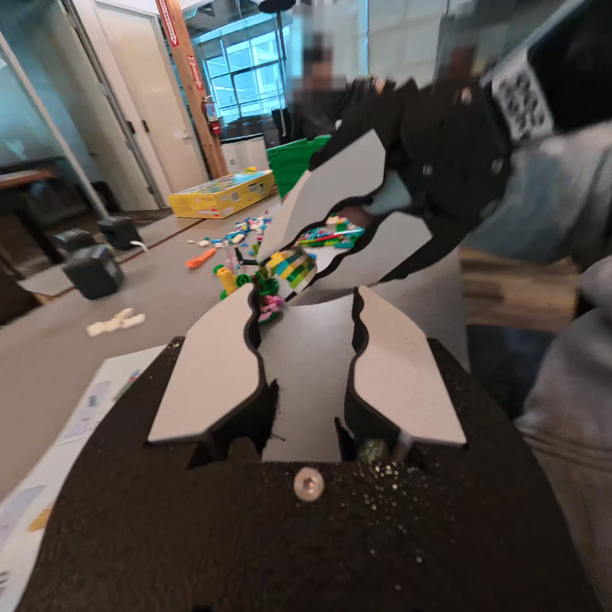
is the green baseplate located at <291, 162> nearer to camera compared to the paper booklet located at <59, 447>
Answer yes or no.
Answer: no
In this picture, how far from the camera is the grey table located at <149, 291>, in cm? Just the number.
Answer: 39.3
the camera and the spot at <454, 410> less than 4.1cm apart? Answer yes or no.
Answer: no
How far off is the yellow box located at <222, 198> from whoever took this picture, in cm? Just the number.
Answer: 64.2
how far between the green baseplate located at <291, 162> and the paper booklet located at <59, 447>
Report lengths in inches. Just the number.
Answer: 24.6
